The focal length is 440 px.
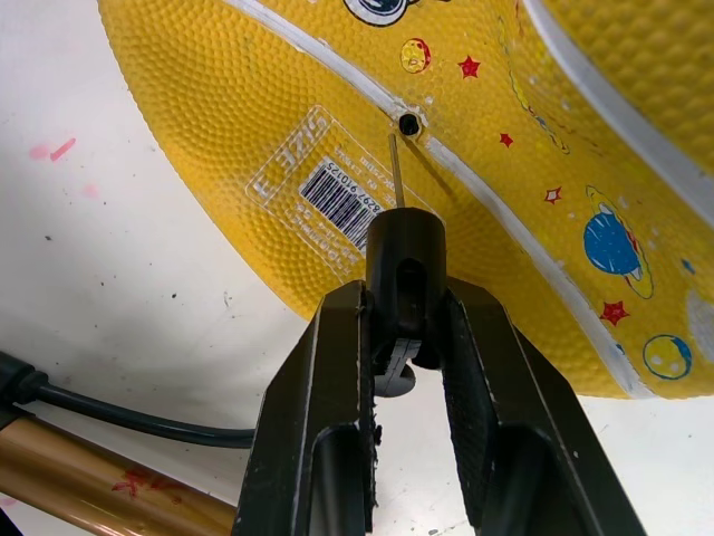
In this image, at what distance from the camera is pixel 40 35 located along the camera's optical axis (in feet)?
0.612

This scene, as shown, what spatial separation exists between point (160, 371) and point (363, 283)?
13.7 centimetres

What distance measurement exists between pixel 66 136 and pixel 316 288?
0.487 ft

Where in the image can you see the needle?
(397, 181)

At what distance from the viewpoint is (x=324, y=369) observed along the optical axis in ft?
0.227

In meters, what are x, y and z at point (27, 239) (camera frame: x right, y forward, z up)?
(-0.148, 0.193, 0.012)

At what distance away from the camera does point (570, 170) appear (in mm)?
93

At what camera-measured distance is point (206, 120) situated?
0.118 m

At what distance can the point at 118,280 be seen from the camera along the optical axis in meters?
0.192

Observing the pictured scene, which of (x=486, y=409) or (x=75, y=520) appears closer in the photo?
(x=486, y=409)

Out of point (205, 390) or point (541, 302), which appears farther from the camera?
point (205, 390)

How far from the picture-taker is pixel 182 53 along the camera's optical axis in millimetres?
113

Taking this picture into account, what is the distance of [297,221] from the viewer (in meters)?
0.123

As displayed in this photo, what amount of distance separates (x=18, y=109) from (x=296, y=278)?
6.47 inches

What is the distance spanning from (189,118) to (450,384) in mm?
96

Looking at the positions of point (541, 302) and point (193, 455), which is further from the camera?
point (193, 455)

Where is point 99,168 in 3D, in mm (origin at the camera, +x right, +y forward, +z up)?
(-114, 190, 43)

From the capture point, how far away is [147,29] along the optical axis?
110 millimetres
